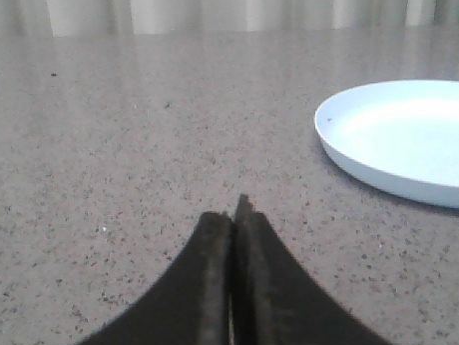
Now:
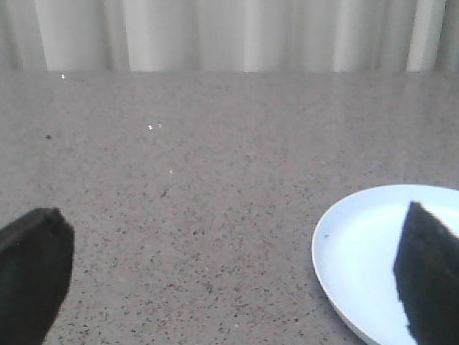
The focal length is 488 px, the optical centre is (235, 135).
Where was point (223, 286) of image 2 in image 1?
[226, 159]
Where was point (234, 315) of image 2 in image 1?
[238, 176]
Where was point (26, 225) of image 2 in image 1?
on the gripper
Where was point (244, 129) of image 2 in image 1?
[247, 65]
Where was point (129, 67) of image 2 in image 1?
[132, 31]
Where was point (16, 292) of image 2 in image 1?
on the gripper
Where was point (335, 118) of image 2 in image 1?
[337, 56]
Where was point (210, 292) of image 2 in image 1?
[213, 163]
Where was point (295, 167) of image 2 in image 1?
[298, 86]
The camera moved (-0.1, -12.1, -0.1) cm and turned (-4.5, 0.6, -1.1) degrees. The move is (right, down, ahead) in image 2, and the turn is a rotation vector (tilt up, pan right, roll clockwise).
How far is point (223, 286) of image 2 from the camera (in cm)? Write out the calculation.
Match in image 1: (226, 159)
Lens distortion: small
Without the rotation = (226, 159) rotated by (4.5, -0.6, 1.1) degrees = (221, 120)
Shift in y = 120 - 286 = -166 px
Pixels from centre = 120 - 135 = -15 px
Depth = (focal length · move down - pixels from centre · move ahead) / shift = (488 · (-12.1) - (-15) · (-0.1)) / (-166) = (-5904.8 - 1.5) / (-166) = -5906.3 / (-166) = 35.6 cm
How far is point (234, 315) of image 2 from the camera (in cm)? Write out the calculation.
Match in image 1: (238, 176)
Lens distortion: small
Without the rotation = (238, 176) rotated by (4.5, -0.6, 1.1) degrees = (232, 138)
Shift in y = 138 - 315 = -177 px
Pixels from centre = 138 - 135 = 3 px
Depth = (focal length · move down - pixels from centre · move ahead) / shift = (488 · (-12.1) - 3 · (-0.1)) / (-177) = (-5904.8 - (-0.3)) / (-177) = -5904.5 / (-177) = 33.4 cm
